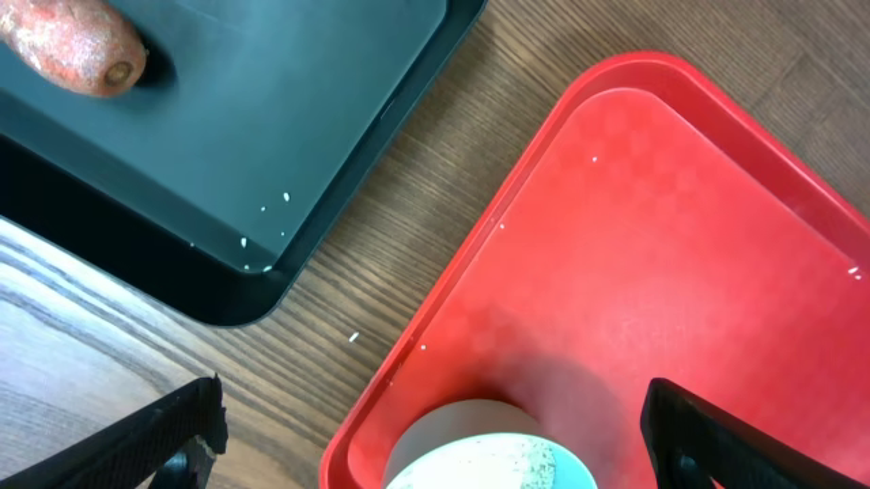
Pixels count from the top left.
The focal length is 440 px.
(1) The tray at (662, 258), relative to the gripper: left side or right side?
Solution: right
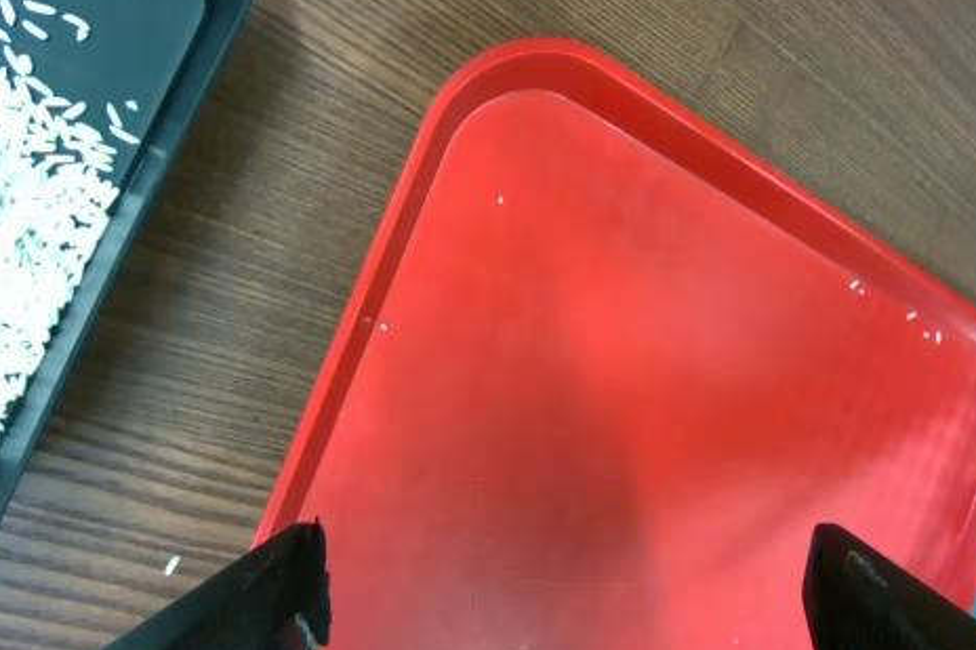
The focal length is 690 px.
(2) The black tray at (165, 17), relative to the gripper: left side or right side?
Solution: left
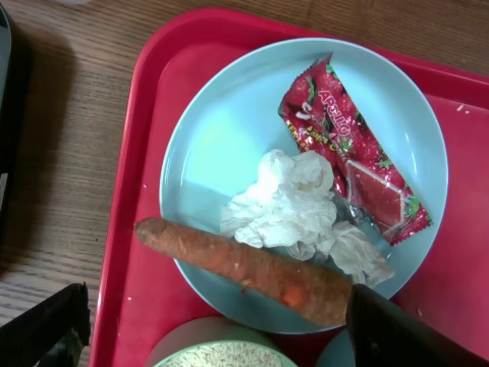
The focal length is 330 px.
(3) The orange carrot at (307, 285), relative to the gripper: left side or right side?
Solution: right
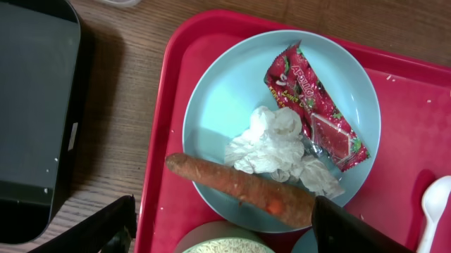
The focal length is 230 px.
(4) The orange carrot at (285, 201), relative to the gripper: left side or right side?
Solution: right
